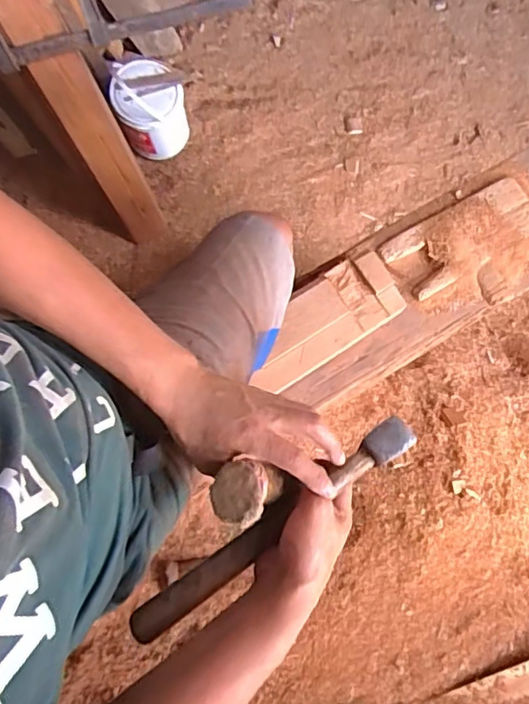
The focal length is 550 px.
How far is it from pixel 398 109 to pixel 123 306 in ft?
4.631

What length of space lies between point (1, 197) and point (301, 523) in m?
0.370

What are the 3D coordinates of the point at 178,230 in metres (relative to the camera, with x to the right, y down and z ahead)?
(-0.231, -0.337, 1.532)

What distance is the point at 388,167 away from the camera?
156.2 centimetres

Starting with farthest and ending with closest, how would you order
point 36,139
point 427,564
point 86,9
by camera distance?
1. point 36,139
2. point 86,9
3. point 427,564

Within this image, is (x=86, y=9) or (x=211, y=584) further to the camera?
(x=86, y=9)

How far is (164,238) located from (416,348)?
3.006ft

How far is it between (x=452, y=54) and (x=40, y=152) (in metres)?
1.285

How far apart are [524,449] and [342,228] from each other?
763 millimetres

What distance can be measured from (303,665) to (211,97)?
1475 millimetres

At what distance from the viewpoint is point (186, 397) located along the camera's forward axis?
0.507m

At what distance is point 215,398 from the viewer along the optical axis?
1.673 ft

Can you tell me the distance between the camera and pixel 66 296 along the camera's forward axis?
1.581ft

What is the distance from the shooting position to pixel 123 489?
499 millimetres

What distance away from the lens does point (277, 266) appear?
718 mm

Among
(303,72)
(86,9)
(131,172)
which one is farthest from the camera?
(303,72)

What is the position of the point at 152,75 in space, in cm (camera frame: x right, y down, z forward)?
(-28.2, -71.3, 142.4)

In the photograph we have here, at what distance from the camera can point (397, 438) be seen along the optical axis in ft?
1.675

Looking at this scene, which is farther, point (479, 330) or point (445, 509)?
point (479, 330)

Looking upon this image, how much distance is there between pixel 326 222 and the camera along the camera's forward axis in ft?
5.064

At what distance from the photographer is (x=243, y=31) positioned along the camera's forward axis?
170.3cm

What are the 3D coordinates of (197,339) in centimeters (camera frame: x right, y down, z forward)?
(-7.3, -1.5, 63.5)

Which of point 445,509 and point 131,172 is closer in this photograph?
point 445,509
